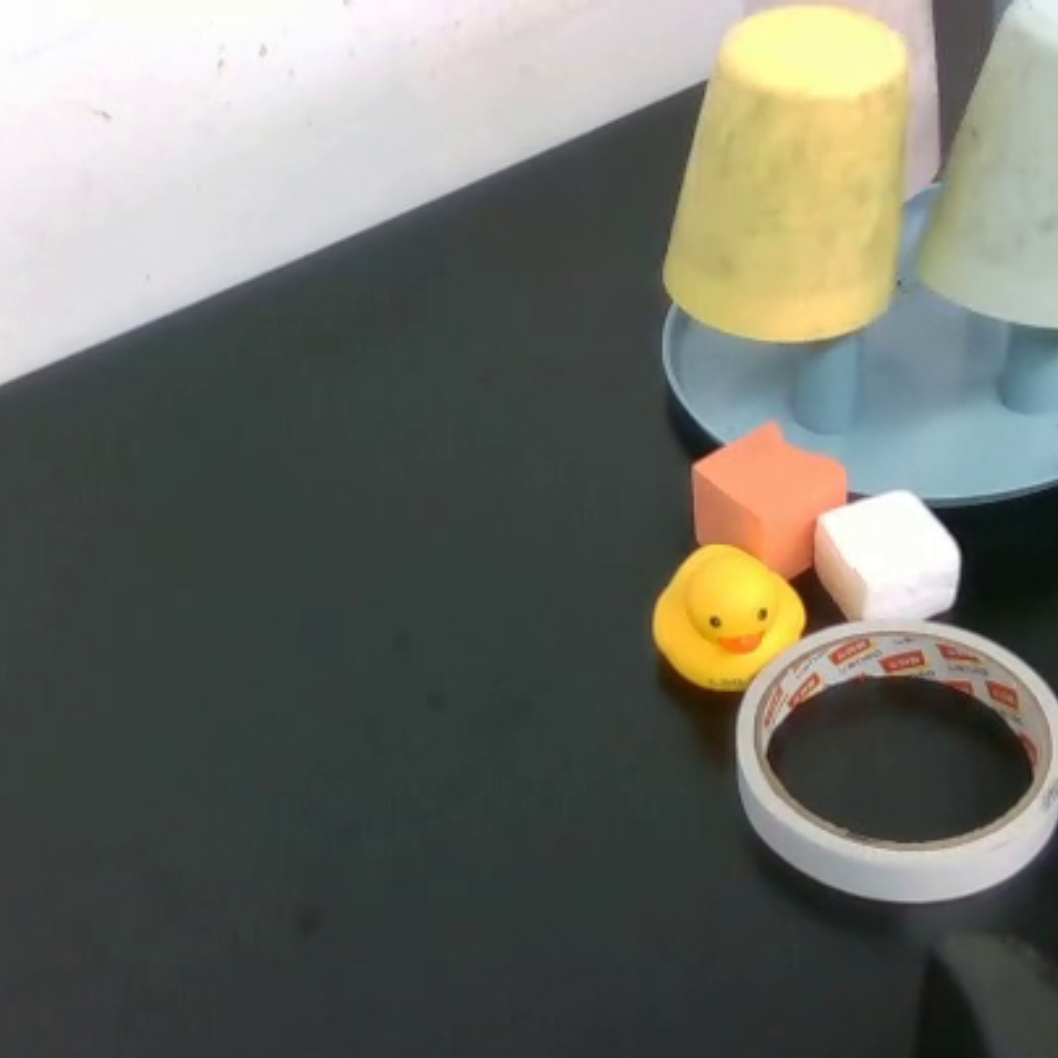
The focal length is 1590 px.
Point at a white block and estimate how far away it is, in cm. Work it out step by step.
Pixel: (889, 561)
Edges: (815, 558), (959, 551)
Size in pixels = √((959 − 815)² + (558 − 551)²) = 144 px
Real size ≈ 4.4 cm
Depth = focal length × real size ÷ size in pixels = 1590 × 4.4 ÷ 144 = 48.6 cm
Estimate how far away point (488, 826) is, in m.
0.48
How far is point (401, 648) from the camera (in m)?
0.54
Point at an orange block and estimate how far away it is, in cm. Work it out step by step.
Pixel: (760, 491)
Edges: (698, 463), (814, 526)
Size in pixels = √((814 − 698)² + (526 − 463)²) = 132 px
Real size ≈ 4.3 cm
Depth = focal length × real size ÷ size in pixels = 1590 × 4.3 ÷ 132 = 51.8 cm
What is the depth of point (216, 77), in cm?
66.3
